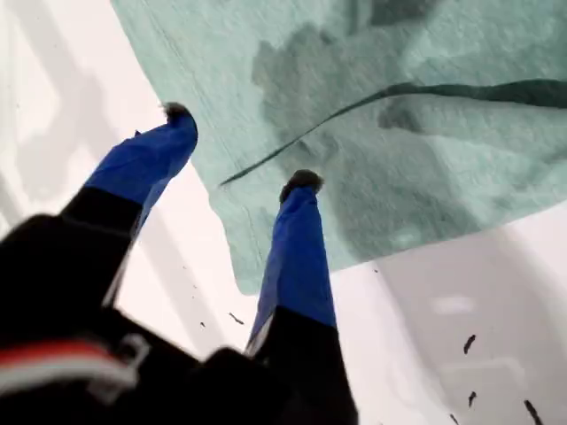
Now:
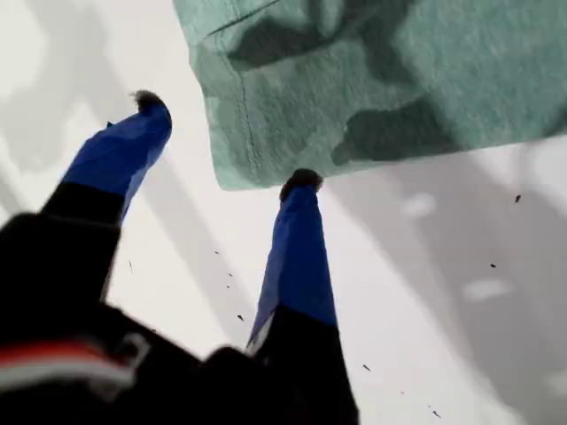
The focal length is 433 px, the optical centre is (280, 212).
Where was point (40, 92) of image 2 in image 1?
[51, 137]
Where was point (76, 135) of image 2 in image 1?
[77, 173]
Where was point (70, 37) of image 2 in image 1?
[79, 97]
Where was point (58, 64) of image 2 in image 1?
[68, 116]
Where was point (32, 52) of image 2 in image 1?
[48, 107]
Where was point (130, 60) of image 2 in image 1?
[124, 116]
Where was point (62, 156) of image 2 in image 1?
[65, 188]
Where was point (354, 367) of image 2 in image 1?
hidden
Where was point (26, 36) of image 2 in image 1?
[44, 95]
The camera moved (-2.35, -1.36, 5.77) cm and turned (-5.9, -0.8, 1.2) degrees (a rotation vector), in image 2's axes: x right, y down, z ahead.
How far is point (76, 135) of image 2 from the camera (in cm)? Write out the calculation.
Match in image 1: (77, 173)
Lens distortion: small
With the camera's turn undone = (77, 173) rotated by (5.9, 0.8, -1.2) degrees = (80, 132)
Shift in x = 80 - 76 = 4 px, too small to triangulate
Estimated depth: about 23.8 cm
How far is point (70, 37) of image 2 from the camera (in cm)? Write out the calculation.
Match in image 1: (79, 97)
Lens distortion: small
With the camera's turn undone = (79, 97) rotated by (5.9, 0.8, -1.2) degrees = (77, 53)
Shift in y = 53 - 37 = 16 px
Pixels from centre = 53 - 212 = -159 px
Depth = (focal length * move down - pixels from centre * move ahead) / shift = (433 * (-1.36) - (-159) * 5.77) / 16 = (-588.88 - (-917.43)) / 16 = 328.55 / 16 = 20.5 cm
